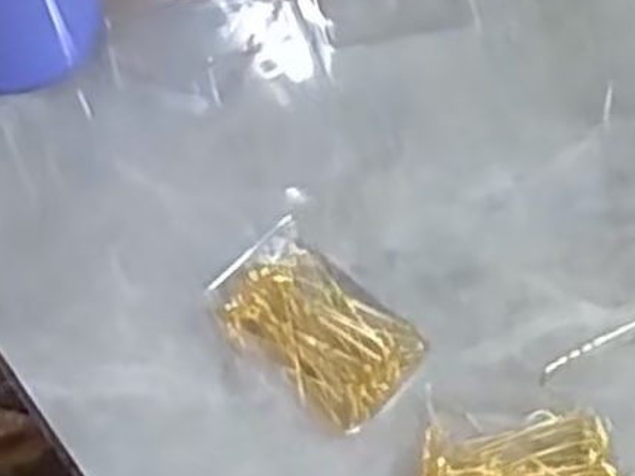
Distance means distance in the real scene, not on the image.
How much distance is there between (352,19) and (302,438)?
202mm

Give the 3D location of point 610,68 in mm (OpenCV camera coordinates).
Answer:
(127, -74, 471)

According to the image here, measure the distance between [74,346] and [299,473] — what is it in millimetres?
99

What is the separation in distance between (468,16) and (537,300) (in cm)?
14.5

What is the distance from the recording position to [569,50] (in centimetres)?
47.8

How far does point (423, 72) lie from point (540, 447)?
178 millimetres

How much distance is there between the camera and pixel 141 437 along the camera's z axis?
38.7cm

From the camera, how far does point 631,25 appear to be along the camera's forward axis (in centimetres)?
48.4

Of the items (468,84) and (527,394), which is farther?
(468,84)

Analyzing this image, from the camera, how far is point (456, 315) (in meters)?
0.412

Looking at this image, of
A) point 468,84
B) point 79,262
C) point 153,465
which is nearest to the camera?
point 153,465

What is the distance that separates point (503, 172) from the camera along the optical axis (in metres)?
0.444

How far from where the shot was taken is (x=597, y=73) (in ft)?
1.541

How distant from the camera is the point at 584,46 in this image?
479mm

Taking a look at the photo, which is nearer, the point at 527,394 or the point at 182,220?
the point at 527,394

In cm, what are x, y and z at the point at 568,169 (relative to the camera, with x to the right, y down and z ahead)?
(10.4, -2.8, 44.7)

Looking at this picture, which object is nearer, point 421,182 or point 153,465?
point 153,465

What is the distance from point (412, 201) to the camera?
1.433ft

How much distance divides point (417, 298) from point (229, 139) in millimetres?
107

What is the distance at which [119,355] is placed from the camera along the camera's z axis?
401 mm

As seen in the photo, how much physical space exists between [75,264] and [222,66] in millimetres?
109

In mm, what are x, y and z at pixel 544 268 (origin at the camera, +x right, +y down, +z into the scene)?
(89, 12, 423)

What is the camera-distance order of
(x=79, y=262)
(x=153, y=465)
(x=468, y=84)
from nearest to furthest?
(x=153, y=465) → (x=79, y=262) → (x=468, y=84)
